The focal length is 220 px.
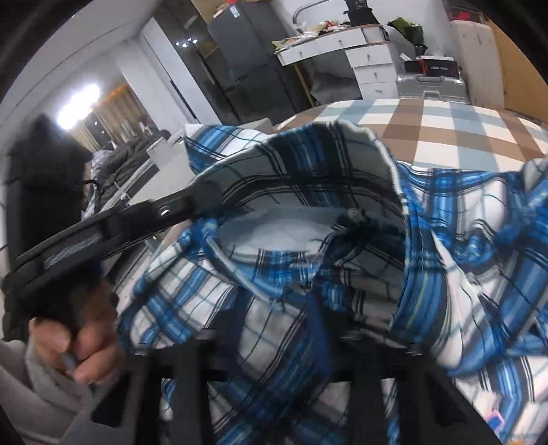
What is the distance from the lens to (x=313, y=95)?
1.63m

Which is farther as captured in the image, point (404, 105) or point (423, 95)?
point (423, 95)

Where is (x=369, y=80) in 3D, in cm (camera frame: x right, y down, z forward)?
(66.6, -102.4, 117.6)

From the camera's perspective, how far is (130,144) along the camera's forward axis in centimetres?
144.2

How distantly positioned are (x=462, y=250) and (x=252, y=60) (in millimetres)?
2104

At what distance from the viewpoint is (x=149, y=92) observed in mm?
2197

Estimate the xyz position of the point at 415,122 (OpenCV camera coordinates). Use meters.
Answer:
(0.230, -0.170, 0.271)

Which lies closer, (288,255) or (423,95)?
(288,255)

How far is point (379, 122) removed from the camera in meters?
0.31

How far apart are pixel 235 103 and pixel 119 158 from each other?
1415mm

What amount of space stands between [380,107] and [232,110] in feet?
7.65

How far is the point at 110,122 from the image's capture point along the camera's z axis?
90.57 inches

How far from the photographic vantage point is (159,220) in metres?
0.12

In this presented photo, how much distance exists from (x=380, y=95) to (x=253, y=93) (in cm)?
123.1

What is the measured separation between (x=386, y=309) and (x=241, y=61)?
7.259 feet

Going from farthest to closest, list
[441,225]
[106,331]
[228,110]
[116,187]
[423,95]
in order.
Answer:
1. [228,110]
2. [116,187]
3. [423,95]
4. [441,225]
5. [106,331]

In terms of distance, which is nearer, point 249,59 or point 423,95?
point 423,95

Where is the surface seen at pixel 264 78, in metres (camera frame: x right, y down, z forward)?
(-0.095, -1.334, 1.659)

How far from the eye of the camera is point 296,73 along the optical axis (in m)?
1.59

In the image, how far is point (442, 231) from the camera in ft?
0.41

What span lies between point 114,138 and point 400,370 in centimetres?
380.0

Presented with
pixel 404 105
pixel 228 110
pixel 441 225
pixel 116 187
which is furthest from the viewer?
pixel 228 110

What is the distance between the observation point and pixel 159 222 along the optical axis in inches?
4.72
